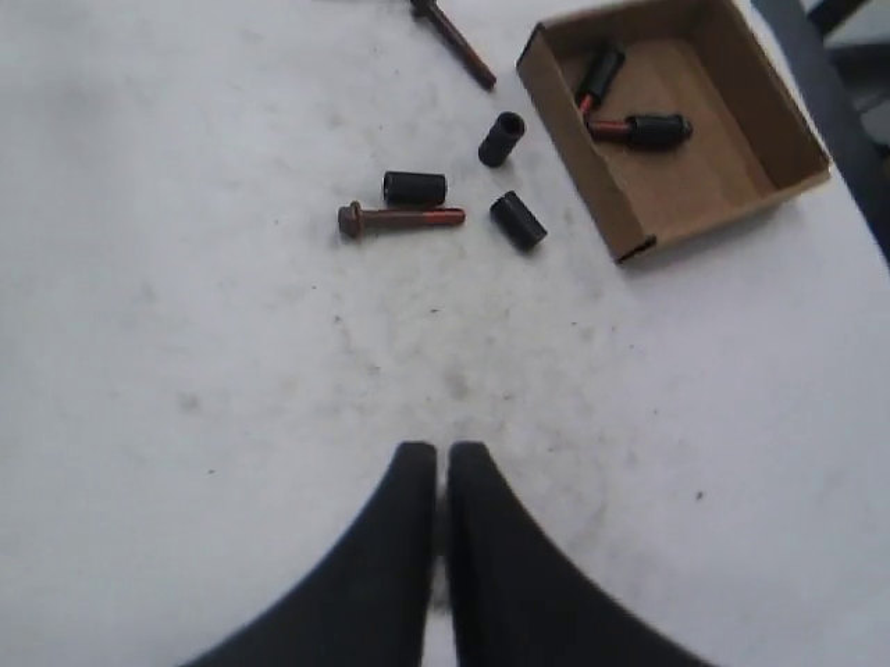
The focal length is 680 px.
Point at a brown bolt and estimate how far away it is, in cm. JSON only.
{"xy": [353, 218], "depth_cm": 36.4}
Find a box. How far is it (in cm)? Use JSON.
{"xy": [697, 63], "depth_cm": 49.7}
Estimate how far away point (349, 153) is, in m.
0.40
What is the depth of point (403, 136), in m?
0.41
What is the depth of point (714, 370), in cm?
41.9
